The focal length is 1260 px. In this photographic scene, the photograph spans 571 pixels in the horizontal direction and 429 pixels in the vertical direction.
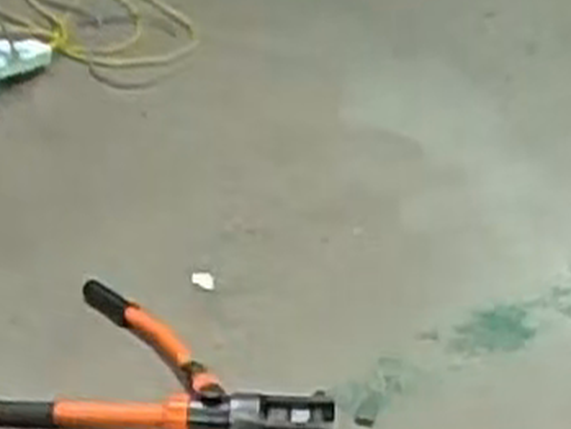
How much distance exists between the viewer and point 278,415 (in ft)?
4.82

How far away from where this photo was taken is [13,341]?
156.2 centimetres

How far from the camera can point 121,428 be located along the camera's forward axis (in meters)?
1.49

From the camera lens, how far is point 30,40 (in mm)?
2386

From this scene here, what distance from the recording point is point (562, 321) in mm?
1763

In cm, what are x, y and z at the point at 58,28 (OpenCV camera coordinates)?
(-43.8, -35.7, 244.7)

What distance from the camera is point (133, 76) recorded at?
2.57 metres

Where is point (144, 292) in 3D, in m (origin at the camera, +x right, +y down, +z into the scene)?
(-0.223, 0.123, 1.989)

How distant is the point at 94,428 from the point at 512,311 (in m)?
0.64

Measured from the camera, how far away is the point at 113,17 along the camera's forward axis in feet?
8.15

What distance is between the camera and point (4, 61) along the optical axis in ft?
7.21

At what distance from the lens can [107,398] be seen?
4.942 ft

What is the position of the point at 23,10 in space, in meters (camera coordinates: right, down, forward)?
(-0.504, -0.391, 2.449)
